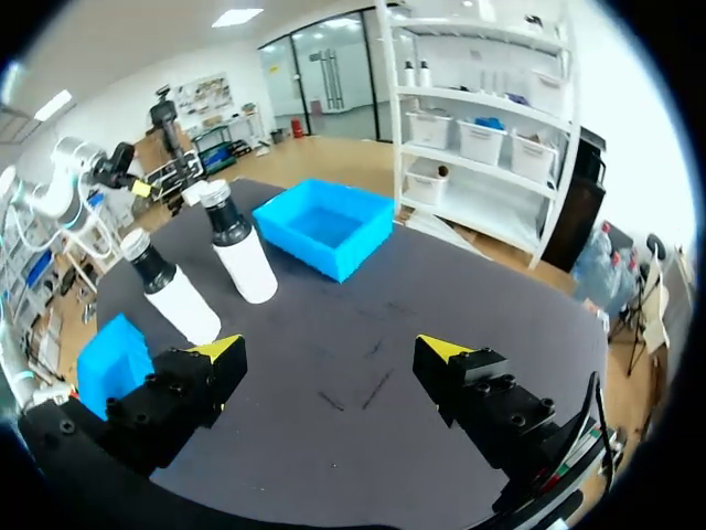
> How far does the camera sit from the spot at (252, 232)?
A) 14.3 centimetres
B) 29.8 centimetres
B) 29.8 centimetres
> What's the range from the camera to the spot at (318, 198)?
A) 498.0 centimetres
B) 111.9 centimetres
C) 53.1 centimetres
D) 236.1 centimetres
C) 53.1 centimetres
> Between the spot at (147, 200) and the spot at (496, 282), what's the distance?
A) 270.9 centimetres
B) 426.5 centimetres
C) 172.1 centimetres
B) 426.5 centimetres
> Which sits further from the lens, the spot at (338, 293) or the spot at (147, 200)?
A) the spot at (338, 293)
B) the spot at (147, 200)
B) the spot at (147, 200)
